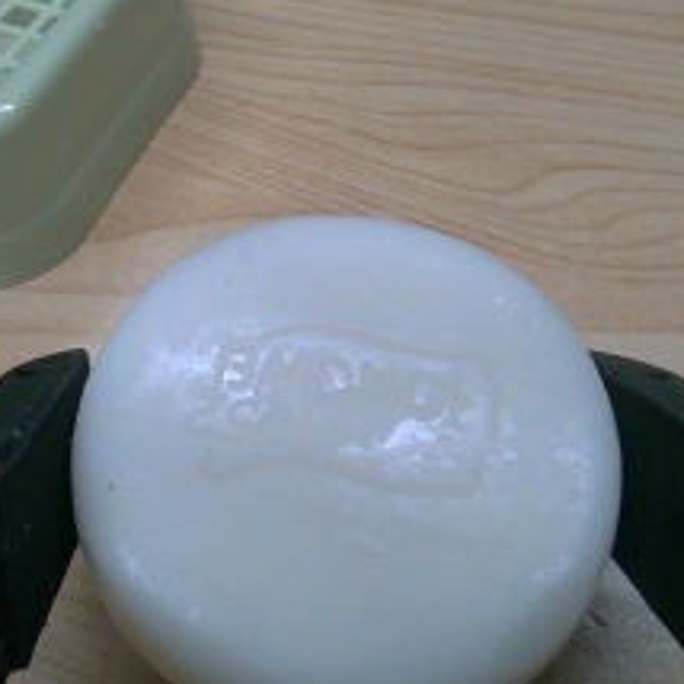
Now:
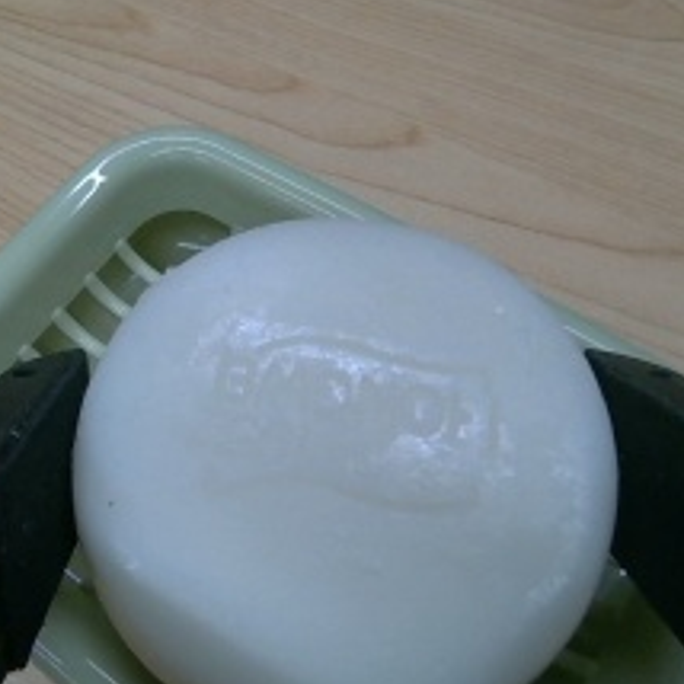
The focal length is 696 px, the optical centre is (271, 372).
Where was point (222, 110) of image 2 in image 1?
out of view
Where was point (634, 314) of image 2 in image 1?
out of view
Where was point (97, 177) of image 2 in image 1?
out of view
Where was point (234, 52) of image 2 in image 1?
out of view
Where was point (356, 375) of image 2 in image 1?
moved
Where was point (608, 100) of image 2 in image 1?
out of view
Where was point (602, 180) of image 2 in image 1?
out of view
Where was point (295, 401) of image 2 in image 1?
moved
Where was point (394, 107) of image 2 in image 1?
out of view
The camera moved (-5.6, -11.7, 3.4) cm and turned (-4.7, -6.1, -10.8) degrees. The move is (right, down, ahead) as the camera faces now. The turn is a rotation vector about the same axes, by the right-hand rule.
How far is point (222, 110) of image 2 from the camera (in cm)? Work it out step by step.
In image 1: out of view, so can't triangulate
Depth ≈ 17.0 cm
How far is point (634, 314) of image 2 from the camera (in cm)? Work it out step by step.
In image 1: out of view, so can't triangulate
Depth ≈ 14.1 cm
